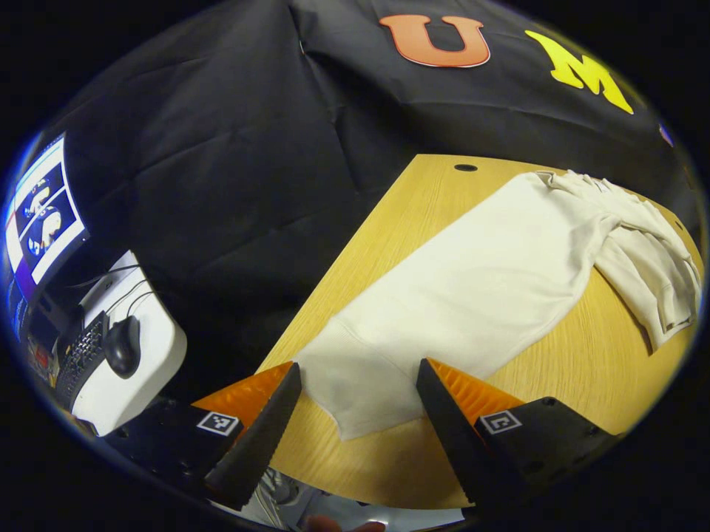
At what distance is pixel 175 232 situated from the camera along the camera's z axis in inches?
19.12

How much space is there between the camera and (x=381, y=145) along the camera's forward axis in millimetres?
617

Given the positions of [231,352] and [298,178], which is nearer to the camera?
[298,178]

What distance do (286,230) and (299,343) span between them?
545mm

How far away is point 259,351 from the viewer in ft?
2.576

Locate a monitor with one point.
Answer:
(44, 210)

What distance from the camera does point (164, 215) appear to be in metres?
0.449

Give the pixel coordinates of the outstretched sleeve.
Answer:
[365, 385]

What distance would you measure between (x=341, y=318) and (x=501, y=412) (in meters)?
0.135

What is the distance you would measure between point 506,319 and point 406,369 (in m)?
0.091

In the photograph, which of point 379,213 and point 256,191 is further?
point 256,191

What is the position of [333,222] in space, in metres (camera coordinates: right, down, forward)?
(-0.069, -0.156, 0.726)

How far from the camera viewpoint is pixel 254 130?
1.568 ft

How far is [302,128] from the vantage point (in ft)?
1.777

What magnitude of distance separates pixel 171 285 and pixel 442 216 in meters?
0.698

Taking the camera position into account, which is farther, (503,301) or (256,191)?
(256,191)

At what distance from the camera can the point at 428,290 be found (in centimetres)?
18.8

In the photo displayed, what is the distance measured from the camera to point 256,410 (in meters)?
0.081

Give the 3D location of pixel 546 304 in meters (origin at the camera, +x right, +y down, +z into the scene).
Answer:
(0.164, 0.037, 0.152)
